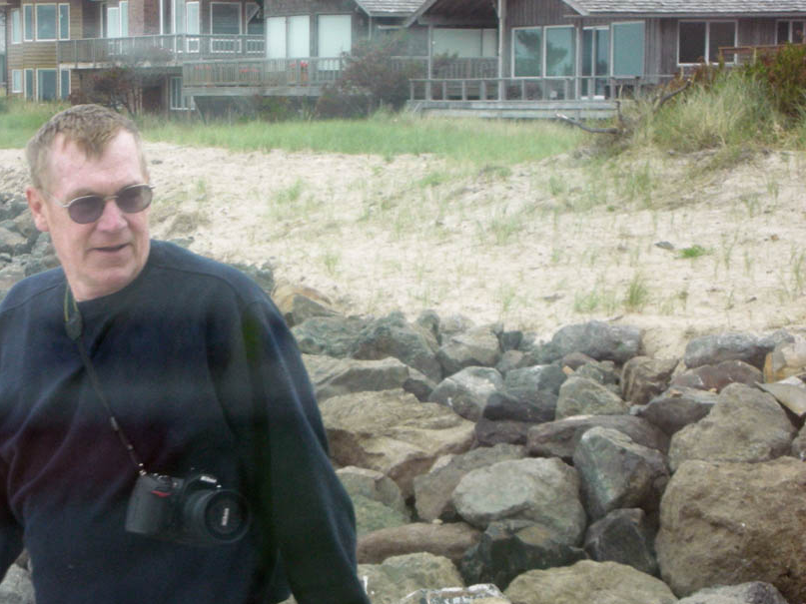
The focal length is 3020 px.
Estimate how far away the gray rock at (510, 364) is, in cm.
1670.0
